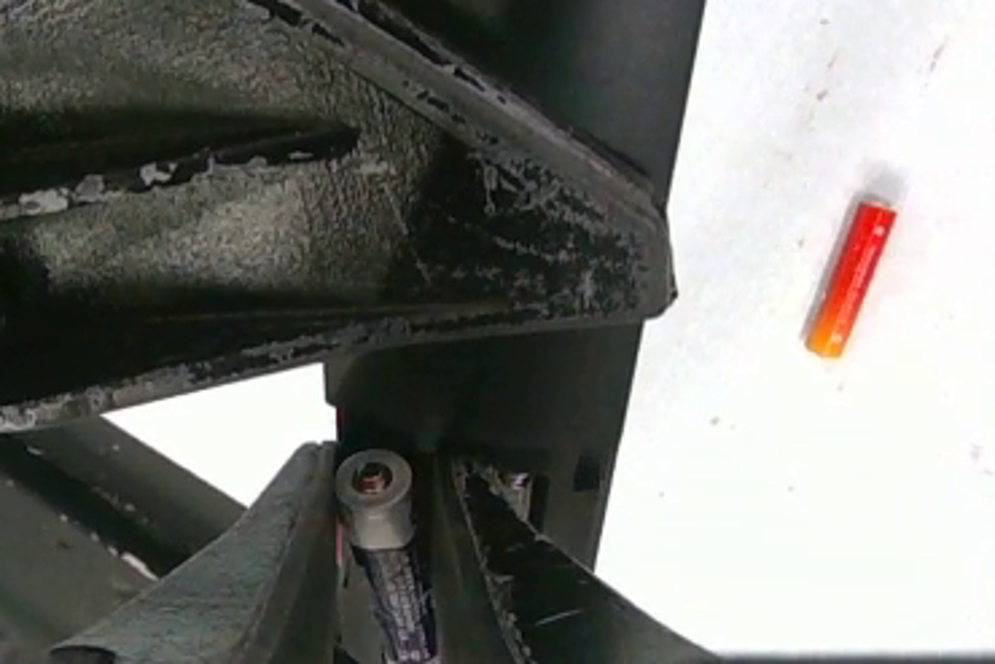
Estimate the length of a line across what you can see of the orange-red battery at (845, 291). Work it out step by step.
Real size ≈ 4.3 cm
Edge pixels: (821, 356), (879, 205)
Size in the image = sqrt((879 - 821)^2 + (356 - 205)^2) = 162 px
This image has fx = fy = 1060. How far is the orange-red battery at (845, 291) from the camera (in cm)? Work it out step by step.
Distance from the camera = focal length * real size / size in the image = 1060 * 4.3 / 162 = 28.1 cm
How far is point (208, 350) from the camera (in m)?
0.12
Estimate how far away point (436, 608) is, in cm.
14.2
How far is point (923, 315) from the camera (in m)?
0.29
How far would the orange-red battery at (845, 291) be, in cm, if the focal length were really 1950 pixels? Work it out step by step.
Distance from the camera = focal length * real size / size in the image = 1950 * 4.3 / 162 = 51.8 cm
